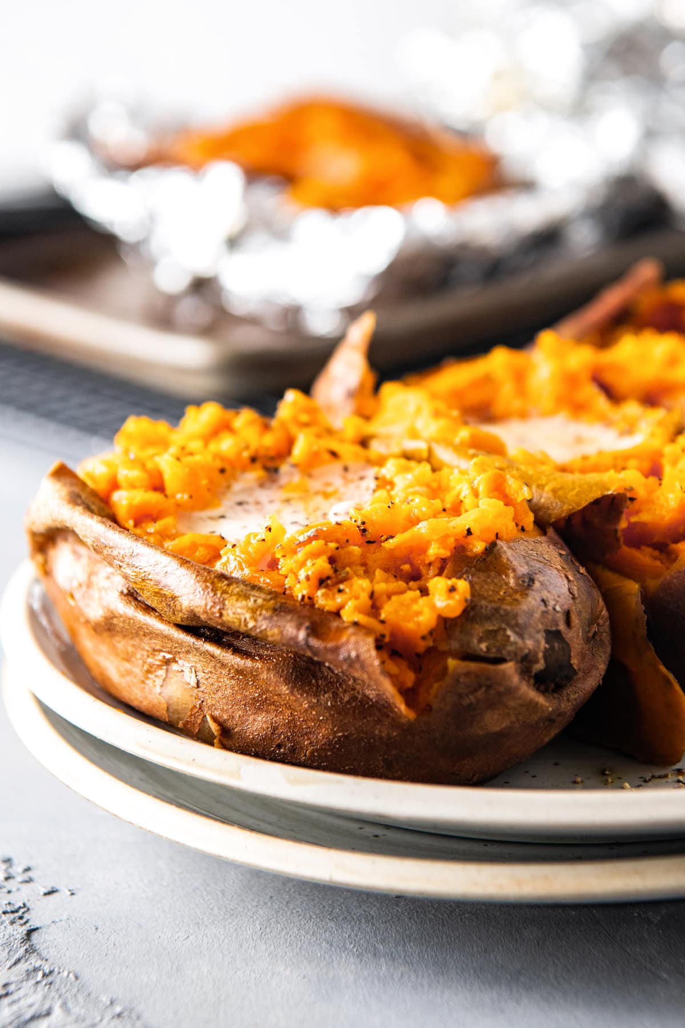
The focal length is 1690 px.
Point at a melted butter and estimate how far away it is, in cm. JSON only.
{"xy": [283, 500], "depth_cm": 40.3}
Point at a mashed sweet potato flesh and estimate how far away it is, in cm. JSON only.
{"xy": [326, 507], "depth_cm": 39.5}
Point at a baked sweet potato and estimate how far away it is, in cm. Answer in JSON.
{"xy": [322, 658], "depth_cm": 34.3}
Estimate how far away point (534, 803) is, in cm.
33.3
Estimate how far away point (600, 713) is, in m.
0.390
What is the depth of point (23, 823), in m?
0.398
